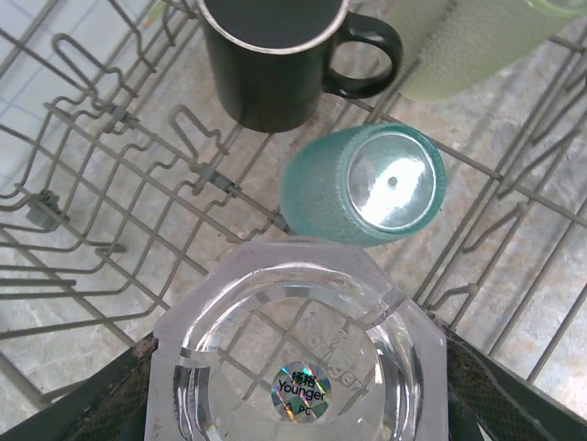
[request] If the photo were rotated 180 degrees, would the black mug @ (x=271, y=48) be to the right or left of the teal cup @ (x=365, y=186)?
[reply] right
[request] From the camera's view, which of the two is not the rightmost: the teal cup @ (x=365, y=186) or the black mug @ (x=271, y=48)?
[reply] the black mug
